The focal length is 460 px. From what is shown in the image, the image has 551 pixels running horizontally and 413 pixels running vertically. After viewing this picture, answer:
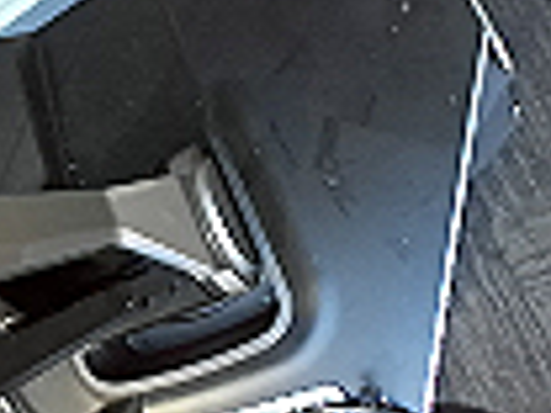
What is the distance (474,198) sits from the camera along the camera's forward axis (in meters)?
0.65

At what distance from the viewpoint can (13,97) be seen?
1.587ft

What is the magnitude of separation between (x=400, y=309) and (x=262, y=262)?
0.378 feet

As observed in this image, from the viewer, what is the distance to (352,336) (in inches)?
15.44

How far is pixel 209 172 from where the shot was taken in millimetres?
361

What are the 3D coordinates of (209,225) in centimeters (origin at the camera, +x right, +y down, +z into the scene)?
(-4.8, 1.3, 33.5)

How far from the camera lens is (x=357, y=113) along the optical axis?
0.40 metres

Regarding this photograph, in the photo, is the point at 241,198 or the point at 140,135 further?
the point at 140,135

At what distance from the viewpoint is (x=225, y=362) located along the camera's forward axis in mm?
390

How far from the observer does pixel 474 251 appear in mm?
661

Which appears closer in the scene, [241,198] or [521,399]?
[241,198]

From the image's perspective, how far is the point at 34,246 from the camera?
0.19 m

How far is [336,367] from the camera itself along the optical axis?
39.4cm

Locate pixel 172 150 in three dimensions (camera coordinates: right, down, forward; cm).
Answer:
(-10.5, -5.6, 46.0)

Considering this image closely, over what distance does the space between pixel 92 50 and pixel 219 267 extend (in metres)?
0.33

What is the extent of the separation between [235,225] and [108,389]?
20.0 centimetres

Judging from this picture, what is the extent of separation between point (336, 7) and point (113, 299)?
1.015 feet

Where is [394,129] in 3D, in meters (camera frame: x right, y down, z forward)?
(0.096, -0.063, 0.392)

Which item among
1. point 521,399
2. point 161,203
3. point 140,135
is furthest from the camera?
point 521,399

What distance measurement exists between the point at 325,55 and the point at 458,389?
510 millimetres

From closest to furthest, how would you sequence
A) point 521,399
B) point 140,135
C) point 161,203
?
point 161,203, point 140,135, point 521,399

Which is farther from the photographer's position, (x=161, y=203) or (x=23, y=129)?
(x=23, y=129)

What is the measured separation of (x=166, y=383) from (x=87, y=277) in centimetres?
18.2
